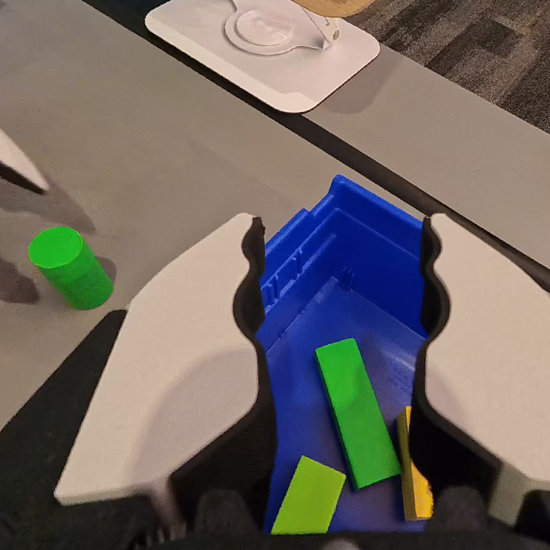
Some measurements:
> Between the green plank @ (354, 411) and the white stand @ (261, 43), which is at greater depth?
The white stand.
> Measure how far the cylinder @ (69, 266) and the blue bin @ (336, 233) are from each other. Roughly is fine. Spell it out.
Seventeen centimetres.
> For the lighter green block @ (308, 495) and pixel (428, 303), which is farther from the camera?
The lighter green block @ (308, 495).
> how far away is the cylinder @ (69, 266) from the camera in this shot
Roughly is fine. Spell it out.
Thirty-one centimetres.
